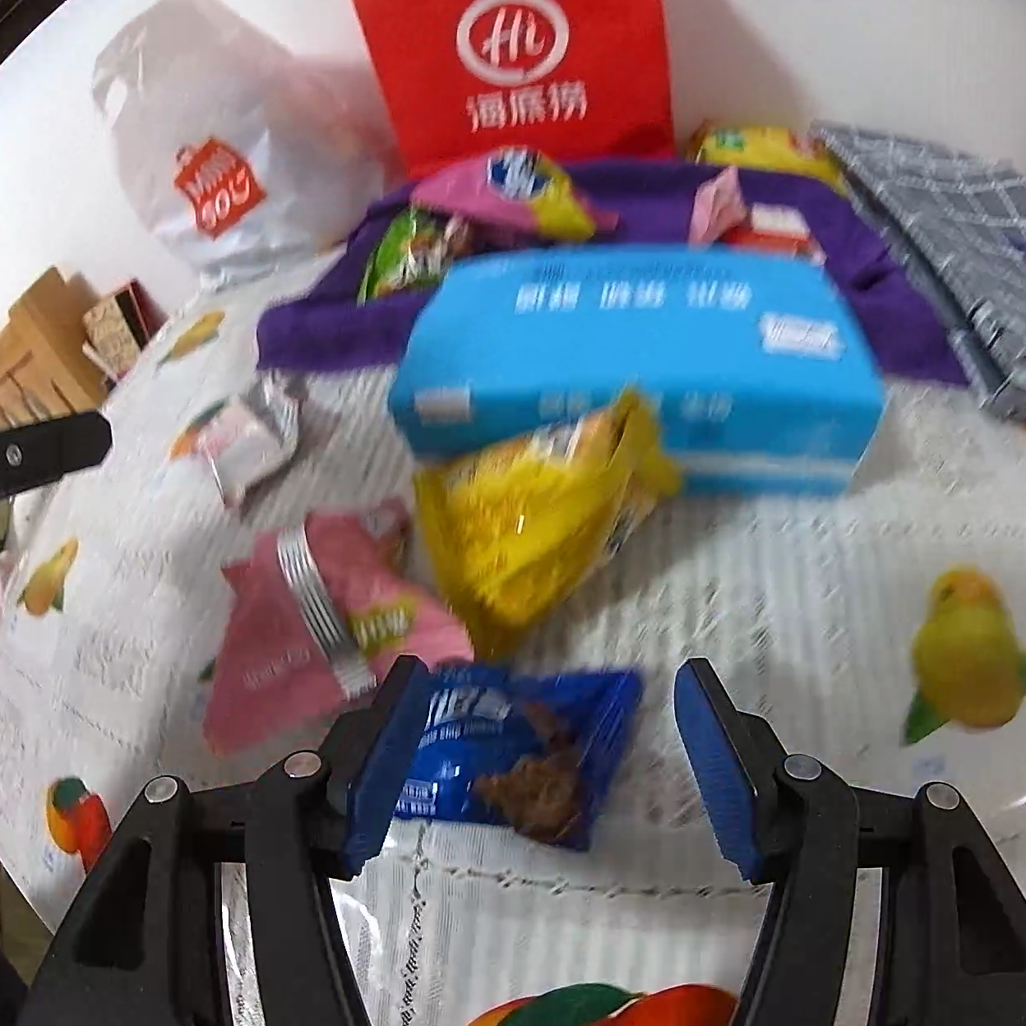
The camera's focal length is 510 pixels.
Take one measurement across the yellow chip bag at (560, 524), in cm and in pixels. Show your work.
Physical size ~ 8.5 cm
Opposite edges: (435, 573), (679, 478)
Size in pixels = sqrt((679 - 435)**2 + (573 - 478)**2) = 262 px
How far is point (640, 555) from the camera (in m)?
0.17
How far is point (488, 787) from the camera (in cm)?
11.7
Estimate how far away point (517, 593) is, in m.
0.14
